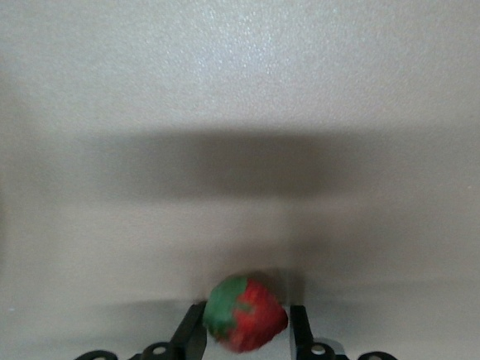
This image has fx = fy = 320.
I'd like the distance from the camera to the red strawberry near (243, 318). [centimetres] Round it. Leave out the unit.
13
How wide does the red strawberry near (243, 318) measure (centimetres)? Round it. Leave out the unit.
3
